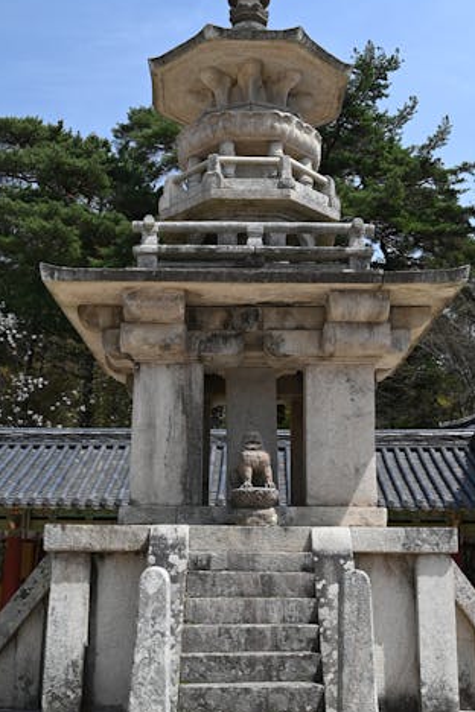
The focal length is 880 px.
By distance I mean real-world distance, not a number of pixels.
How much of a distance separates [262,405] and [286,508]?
48.8 inches

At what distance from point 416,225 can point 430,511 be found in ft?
39.1

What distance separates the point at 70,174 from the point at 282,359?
21.8 m

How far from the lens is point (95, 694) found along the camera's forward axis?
6.63 meters

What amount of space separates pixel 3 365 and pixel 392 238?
43.1 feet

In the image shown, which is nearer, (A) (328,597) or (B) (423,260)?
(A) (328,597)

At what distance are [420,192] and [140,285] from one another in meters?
21.8

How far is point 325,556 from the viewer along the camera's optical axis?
6.64 metres

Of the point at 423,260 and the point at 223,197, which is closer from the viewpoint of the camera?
the point at 223,197

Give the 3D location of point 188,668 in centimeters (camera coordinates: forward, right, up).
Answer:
(579, -32, -204)

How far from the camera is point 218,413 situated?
26.4m

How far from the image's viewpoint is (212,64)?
9315mm

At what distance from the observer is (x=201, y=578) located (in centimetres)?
653

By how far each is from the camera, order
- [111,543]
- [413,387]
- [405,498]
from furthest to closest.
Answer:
[413,387], [405,498], [111,543]

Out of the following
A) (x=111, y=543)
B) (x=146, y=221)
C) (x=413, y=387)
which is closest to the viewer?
(x=111, y=543)

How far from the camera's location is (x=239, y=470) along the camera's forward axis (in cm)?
740

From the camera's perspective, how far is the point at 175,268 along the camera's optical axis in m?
7.89

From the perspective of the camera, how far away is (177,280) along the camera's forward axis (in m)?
7.56

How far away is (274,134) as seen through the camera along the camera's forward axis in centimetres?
914

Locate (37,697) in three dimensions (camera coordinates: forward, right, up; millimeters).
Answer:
(7332, -1647, -2809)

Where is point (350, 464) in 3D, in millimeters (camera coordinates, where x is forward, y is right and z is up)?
(7797, 1008, -964)

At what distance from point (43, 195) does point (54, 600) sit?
2352 cm

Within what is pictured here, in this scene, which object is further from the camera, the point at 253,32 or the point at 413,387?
the point at 413,387
